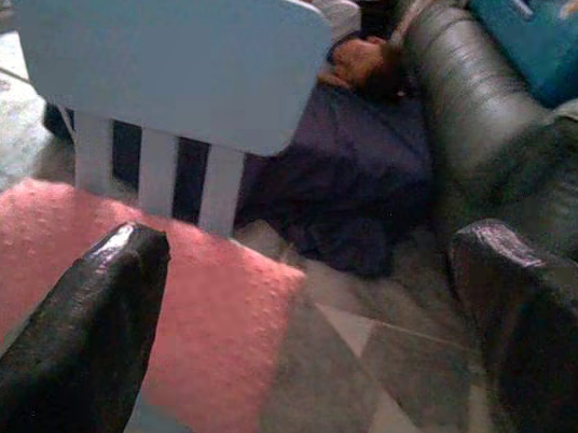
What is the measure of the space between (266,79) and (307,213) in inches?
23.17

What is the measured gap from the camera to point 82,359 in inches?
2.37

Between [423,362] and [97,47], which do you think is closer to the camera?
[97,47]

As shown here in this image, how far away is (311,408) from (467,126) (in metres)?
0.646

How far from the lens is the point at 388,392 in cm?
86.0

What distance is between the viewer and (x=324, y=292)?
0.976 meters

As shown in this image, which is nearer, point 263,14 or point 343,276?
point 263,14

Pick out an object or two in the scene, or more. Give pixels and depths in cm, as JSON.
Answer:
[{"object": "blue box", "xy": [554, 16], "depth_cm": 82.7}, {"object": "person", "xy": [349, 59], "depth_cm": 112.7}]

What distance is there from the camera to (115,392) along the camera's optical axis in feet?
0.241

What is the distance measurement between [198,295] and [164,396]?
4.27 inches

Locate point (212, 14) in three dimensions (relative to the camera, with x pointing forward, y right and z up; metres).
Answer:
(0.452, -0.080, 0.213)

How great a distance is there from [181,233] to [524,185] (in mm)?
625

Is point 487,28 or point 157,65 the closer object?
point 157,65

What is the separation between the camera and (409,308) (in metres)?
0.993

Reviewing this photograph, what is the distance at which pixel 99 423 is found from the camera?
2.68 inches

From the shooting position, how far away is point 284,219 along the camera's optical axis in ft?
3.465

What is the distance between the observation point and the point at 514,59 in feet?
3.034

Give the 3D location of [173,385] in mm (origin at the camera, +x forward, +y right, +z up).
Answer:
(433, -116, -169)
